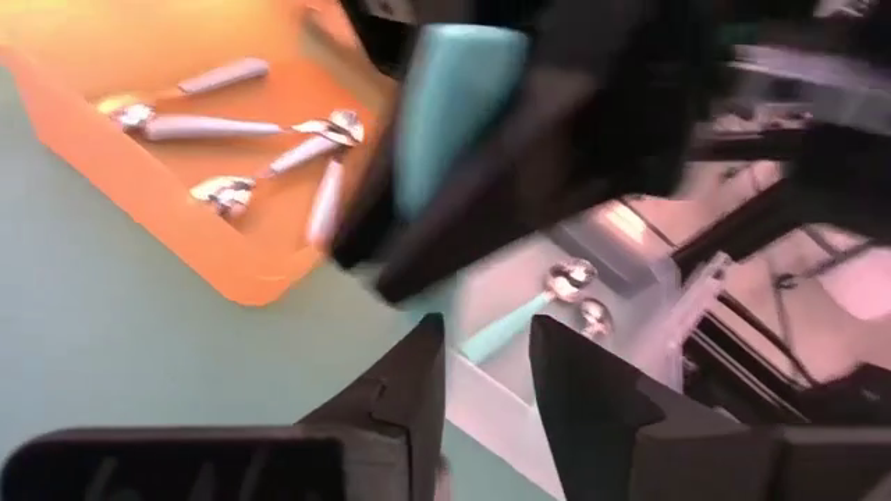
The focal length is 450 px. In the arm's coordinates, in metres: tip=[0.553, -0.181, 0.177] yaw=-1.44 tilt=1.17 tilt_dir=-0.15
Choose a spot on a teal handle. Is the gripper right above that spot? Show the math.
Teal handle: at (453, 117)
Going straight down, the gripper lands at: (280, 494)
Error right in the picture ≈ -0.033 m (as if seen from straight overhead; perspective puts the point's pixel right of the landing spot)
Error up in the picture ≈ 0.020 m
Picture right, in the arm's axes = (cos(yaw), sin(yaw)) = (cos(-1.44), sin(-1.44)) = (0.130, -0.991)
Picture up, in the arm's axes = (-sin(yaw), cos(yaw)) = (0.991, 0.130)
Move = error right × picture right + error up × picture up = -0.033 × (0.130, -0.991) + 0.020 × (0.991, 0.130) = (0.016, 0.035) m
New position = tip + move = (0.553, -0.181) + (0.016, 0.035) = (0.569, -0.146) m
Length of the move = √(0.016² + 0.035²) = 0.038 m
Lined up (within 0.02 m)? 0.038 ≥ 0.02, so no
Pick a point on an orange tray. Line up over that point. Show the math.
Orange tray: at (210, 251)
Going straight down, the gripper lands at: (280, 494)
Error right in the picture ≈ -0.072 m
Error up in the picture ≈ 0.100 m
Picture right, in the arm's axes = (cos(yaw), sin(yaw)) = (cos(-1.44), sin(-1.44)) = (0.130, -0.991)
Picture up, in the arm's axes = (-sin(yaw), cos(yaw)) = (0.991, 0.130)
Move = error right × picture right + error up × picture up = -0.072 × (0.130, -0.991) + 0.100 × (0.991, 0.130) = (0.090, 0.084) m
New position = tip + move = (0.553, -0.181) + (0.090, 0.084) = (0.643, -0.097) m
Length of the move = √(0.090² + 0.084²) = 0.123 m
Already lined up (within 0.02 m)? 0.123 ≥ 0.02, so no
